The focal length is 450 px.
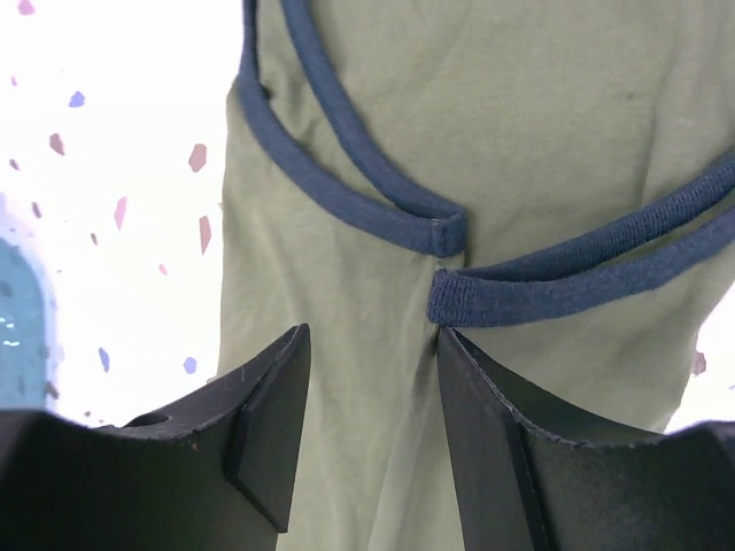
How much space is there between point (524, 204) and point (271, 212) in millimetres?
132

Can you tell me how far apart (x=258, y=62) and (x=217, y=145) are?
54mm

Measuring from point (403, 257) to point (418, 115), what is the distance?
0.065 m

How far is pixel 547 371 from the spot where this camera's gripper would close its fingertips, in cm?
8.9

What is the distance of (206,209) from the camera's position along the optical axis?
0.268m

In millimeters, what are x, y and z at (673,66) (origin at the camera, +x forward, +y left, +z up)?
(163, -108, 79)

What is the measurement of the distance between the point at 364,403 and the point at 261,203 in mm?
123

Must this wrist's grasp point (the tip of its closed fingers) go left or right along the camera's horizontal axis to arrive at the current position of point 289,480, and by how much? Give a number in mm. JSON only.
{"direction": "left", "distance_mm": 21}

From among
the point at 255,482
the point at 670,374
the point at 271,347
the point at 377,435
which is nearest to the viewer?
the point at 255,482

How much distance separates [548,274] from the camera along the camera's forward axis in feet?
0.597

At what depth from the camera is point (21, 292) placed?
0.360 metres

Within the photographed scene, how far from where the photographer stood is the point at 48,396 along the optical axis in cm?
37.7

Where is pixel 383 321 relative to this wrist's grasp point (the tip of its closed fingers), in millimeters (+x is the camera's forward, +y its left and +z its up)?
(83, -5, -2)

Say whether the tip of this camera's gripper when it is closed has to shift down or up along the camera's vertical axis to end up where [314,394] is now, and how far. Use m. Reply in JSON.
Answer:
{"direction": "down", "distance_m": 0.046}

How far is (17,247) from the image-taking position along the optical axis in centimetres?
35.4

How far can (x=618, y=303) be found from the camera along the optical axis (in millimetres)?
178

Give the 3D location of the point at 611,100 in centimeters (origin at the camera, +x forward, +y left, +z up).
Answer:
(17.3, -9.1, 7.0)

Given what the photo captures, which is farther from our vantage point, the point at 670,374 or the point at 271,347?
the point at 670,374

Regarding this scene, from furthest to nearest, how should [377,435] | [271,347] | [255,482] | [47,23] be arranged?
[47,23] → [377,435] → [271,347] → [255,482]

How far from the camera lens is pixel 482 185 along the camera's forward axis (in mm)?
197

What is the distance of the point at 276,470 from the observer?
0.098m

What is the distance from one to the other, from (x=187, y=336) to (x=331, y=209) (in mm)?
144

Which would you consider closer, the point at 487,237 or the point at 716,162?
the point at 716,162

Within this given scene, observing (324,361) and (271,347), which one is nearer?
(271,347)

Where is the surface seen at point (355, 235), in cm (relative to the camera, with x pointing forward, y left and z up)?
(22.8, 1.1, 2.3)

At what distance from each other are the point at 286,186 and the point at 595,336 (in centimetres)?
16.5

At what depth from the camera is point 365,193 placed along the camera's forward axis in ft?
0.717
